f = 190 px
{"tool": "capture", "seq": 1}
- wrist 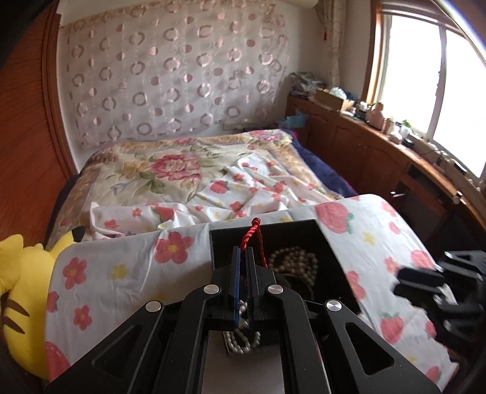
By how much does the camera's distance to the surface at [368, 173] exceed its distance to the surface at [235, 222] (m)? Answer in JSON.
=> {"value_m": 0.926}
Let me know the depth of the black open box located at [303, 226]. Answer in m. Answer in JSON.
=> {"value_m": 0.214}
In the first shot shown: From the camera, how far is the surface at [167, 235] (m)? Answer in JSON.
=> {"value_m": 0.251}
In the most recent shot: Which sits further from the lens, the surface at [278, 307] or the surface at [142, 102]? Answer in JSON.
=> {"value": "surface at [142, 102]"}
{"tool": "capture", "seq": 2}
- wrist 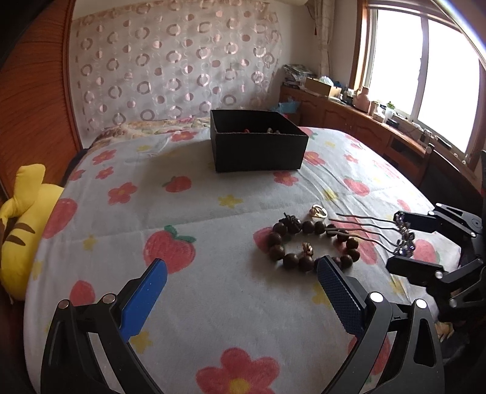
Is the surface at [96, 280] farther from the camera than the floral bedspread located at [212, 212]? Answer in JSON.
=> {"value": false}
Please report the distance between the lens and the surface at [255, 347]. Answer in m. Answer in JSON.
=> {"value_m": 0.101}
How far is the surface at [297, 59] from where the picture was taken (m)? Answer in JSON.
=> {"value_m": 1.734}
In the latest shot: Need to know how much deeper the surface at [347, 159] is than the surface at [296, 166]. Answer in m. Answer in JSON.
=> {"value_m": 0.061}
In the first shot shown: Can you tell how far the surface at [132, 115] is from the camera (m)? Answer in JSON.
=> {"value_m": 1.429}
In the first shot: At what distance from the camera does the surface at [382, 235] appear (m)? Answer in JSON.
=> {"value_m": 0.276}
